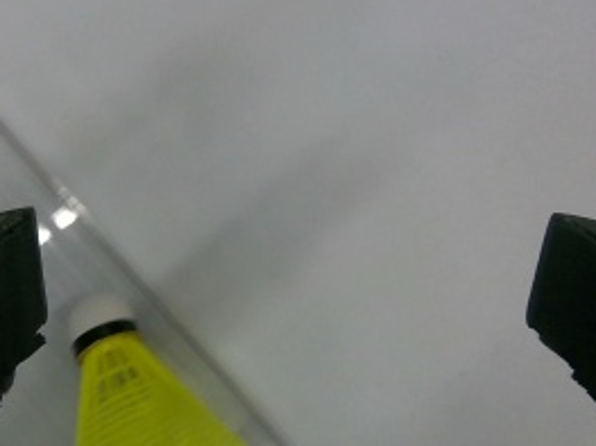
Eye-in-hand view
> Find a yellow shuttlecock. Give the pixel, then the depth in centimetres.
(x=137, y=415), 17.7 centimeters
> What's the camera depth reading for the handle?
Not in frame
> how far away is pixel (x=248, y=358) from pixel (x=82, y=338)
7.1 centimeters
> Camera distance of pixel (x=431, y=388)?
22.7 centimeters
